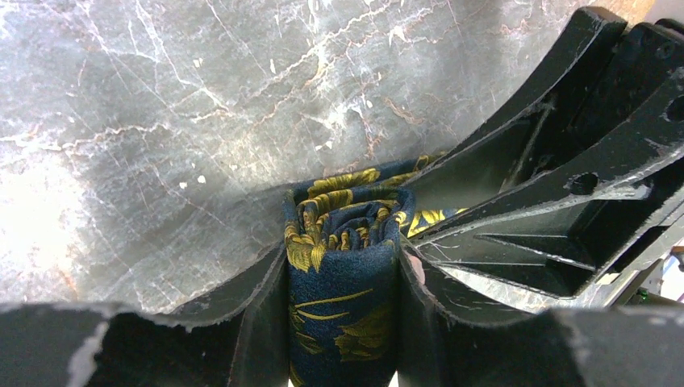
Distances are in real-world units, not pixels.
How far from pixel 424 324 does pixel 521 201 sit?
0.086m

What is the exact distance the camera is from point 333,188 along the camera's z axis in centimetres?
16.9

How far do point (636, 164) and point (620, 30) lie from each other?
0.202 ft

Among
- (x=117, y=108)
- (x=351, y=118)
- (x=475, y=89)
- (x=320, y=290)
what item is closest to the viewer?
(x=320, y=290)

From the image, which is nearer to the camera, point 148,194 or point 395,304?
point 395,304

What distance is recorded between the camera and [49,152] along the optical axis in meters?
0.113

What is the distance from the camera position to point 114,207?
12.5 centimetres

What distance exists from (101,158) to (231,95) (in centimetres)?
5.2

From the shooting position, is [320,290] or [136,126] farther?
[136,126]

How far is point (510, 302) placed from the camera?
29.2cm

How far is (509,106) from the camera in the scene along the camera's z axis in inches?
6.34

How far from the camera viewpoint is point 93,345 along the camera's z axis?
3.1 centimetres

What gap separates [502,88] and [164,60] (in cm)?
20.9

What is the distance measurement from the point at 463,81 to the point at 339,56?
0.091 m

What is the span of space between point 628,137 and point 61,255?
0.195 m

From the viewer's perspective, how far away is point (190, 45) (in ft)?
0.428

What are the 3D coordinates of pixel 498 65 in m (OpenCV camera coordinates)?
(0.101, -0.087, 0.233)

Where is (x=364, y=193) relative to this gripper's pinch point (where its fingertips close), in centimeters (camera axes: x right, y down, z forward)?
(1.0, -1.9, 1.8)

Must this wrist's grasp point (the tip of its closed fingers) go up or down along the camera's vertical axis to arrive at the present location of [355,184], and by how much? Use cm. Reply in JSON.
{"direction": "up", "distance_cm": 2.4}

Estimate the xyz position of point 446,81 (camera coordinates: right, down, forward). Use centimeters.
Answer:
(5.9, -6.8, 20.8)

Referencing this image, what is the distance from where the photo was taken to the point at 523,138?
0.530 ft

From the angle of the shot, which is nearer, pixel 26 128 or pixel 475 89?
pixel 26 128

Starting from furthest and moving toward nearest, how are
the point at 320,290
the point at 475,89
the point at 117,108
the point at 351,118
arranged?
1. the point at 475,89
2. the point at 351,118
3. the point at 117,108
4. the point at 320,290

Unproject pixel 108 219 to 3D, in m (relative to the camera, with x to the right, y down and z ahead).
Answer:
(-0.086, 0.009, 0.125)

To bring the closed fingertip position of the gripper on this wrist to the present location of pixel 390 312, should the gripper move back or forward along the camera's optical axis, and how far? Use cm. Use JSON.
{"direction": "back", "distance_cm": 4.3}

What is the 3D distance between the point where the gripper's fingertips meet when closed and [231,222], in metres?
0.048

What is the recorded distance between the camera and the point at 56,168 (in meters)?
0.114
